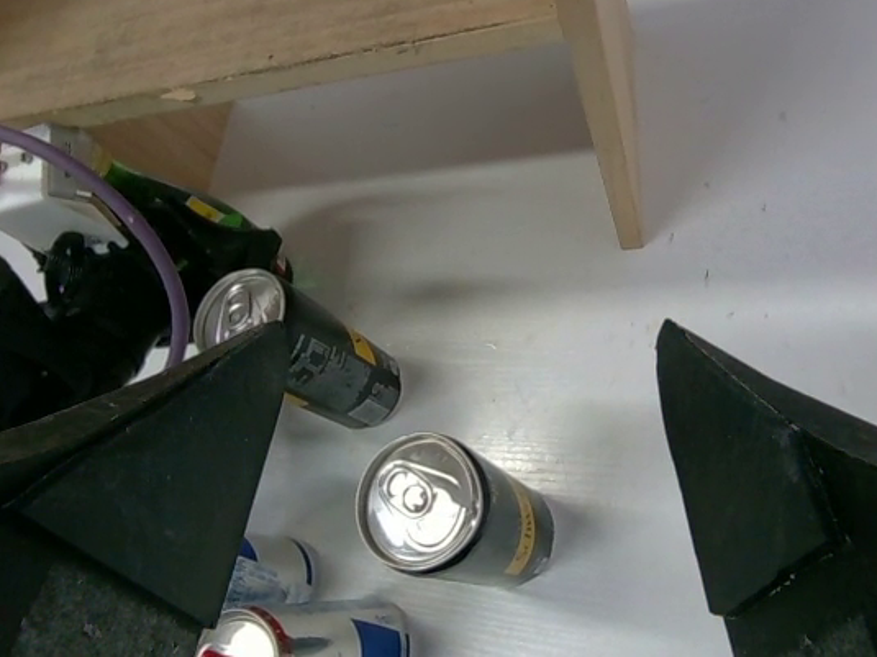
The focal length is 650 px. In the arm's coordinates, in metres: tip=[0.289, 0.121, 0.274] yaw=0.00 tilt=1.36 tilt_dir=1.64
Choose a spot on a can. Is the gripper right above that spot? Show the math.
Can: pixel (440, 513)
Where the gripper would land: (630, 490)
Gap right in the picture ≈ -0.056 m
Gap up in the picture ≈ -0.025 m
Picture right, in the arm's axes = (cos(yaw), sin(yaw)) = (cos(0.00), sin(0.00)) = (1.000, 0.000)
Picture up, in the arm's axes = (-sin(yaw), cos(yaw)) = (0.000, 1.000)
Move = gap right × picture right + gap up × picture up = -0.056 × (1.000, 0.000) + (-0.025) × (0.000, 1.000) = (-0.056, -0.025) m
New position = tip + move = (0.289, 0.121) + (-0.056, -0.025) = (0.233, 0.096) m
Length of the move = √((-0.056)² + (-0.025)²) = 0.061 m
Lined up (within 0.02 m)? 0.061 ≥ 0.02, so no
